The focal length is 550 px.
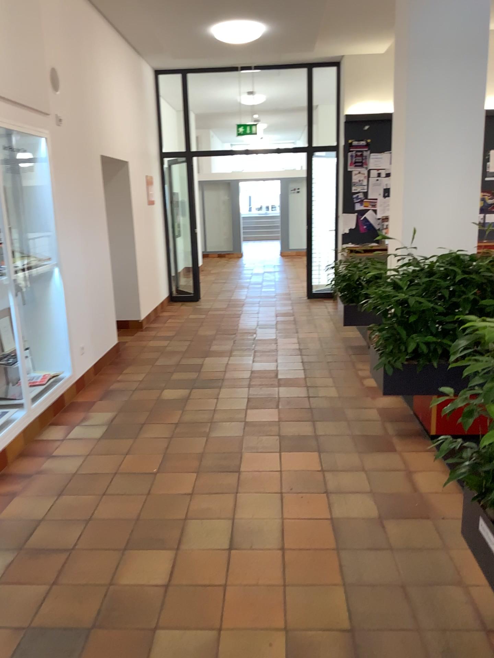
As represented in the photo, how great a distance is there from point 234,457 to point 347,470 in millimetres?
716

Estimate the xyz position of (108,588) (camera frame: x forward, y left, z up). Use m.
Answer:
(2.35, 0.59, -1.15)

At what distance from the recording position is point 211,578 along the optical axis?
239 centimetres

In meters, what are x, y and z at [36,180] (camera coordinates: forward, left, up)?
(4.32, 1.66, 1.12)

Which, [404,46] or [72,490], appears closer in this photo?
[72,490]

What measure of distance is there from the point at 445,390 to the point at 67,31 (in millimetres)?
4251

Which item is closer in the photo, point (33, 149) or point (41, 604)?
point (41, 604)

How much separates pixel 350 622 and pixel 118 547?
113 cm

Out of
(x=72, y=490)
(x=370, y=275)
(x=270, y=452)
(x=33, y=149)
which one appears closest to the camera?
(x=72, y=490)

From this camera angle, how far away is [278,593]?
2.28 m

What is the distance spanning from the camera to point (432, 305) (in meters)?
3.44

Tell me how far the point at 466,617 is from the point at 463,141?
3348 mm

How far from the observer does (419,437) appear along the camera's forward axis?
366cm

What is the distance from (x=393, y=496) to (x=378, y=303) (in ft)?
4.23

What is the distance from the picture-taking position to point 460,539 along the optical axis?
8.44ft

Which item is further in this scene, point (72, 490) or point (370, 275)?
point (370, 275)

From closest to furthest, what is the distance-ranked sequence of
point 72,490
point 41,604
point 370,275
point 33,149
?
1. point 41,604
2. point 72,490
3. point 370,275
4. point 33,149

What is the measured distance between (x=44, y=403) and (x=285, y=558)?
2.41m

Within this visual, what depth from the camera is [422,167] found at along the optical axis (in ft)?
13.9

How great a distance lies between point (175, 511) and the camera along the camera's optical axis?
9.54 feet

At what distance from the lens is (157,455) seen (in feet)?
11.7

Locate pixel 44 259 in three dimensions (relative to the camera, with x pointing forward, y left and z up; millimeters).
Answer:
(4398, 1626, 500)

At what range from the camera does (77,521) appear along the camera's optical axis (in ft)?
9.30
